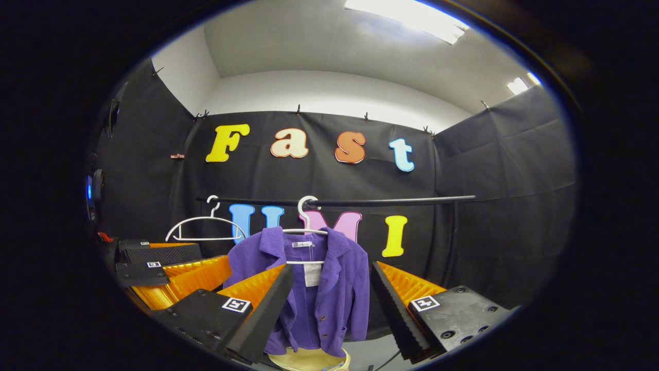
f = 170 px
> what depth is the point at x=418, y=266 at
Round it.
Approximately 35 inches.
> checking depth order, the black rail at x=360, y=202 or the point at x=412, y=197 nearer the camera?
The nearer one is the black rail at x=360, y=202.
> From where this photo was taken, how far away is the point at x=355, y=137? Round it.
Its depth is about 41 inches.
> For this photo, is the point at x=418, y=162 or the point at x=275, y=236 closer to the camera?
Should be the point at x=275, y=236.
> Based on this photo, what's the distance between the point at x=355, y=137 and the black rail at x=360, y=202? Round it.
I get 32 inches.
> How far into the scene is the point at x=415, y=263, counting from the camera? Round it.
Depth: 35 inches.
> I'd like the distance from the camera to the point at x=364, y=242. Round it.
Estimated at 34 inches.
